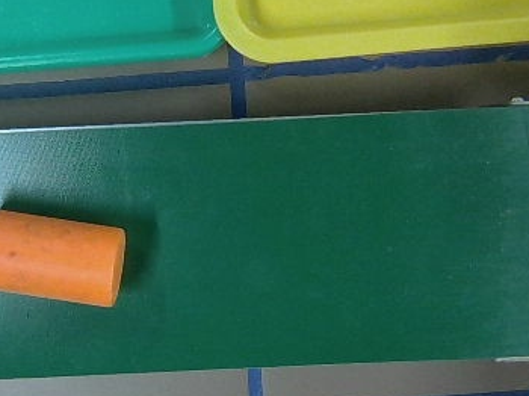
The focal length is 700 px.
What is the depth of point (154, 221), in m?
0.414
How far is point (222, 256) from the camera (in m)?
0.416
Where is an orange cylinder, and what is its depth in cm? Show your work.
Location: (26, 254)
Endpoints: (39, 295), (50, 217)
Apparent size = sqrt((50 - 39)^2 + (295 - 217)^2) = 79 px
True size: about 4.4 cm
Depth = focal length * true size / apparent size = 700 * 4.4 / 79 = 39.0 cm
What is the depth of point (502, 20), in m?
0.432
